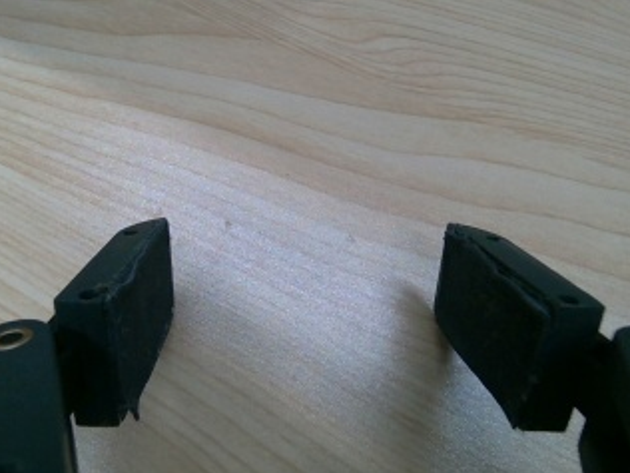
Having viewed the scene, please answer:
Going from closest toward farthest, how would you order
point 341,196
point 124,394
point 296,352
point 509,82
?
1. point 124,394
2. point 296,352
3. point 341,196
4. point 509,82

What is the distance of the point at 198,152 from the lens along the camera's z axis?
0.413ft

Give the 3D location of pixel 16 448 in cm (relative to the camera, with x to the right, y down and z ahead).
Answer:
(-3.0, 2.1, 4.0)

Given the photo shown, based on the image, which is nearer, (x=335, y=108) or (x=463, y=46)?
(x=335, y=108)

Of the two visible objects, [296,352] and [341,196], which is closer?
[296,352]

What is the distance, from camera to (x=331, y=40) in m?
0.16

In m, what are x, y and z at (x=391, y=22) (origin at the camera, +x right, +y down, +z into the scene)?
(0.028, -0.080, 0.166)

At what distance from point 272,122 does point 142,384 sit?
0.295 feet

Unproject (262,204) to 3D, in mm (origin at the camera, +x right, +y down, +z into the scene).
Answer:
(-15, -9, 120)

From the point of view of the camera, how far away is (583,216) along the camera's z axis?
13.1 cm

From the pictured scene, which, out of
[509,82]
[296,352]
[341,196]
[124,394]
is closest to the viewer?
[124,394]

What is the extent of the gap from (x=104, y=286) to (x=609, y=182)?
14.4 centimetres

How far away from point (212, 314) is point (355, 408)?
3.9 centimetres

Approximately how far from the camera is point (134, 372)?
6.7cm

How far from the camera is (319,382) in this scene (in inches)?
3.87

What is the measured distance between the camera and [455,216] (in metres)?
0.13

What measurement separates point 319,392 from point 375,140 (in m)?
0.08

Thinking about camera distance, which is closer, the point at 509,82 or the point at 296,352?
the point at 296,352

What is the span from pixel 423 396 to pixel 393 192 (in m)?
0.06

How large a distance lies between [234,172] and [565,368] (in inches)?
3.56

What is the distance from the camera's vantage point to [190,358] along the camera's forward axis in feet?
0.32

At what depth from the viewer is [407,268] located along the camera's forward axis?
11.6cm

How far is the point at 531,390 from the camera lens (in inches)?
2.78
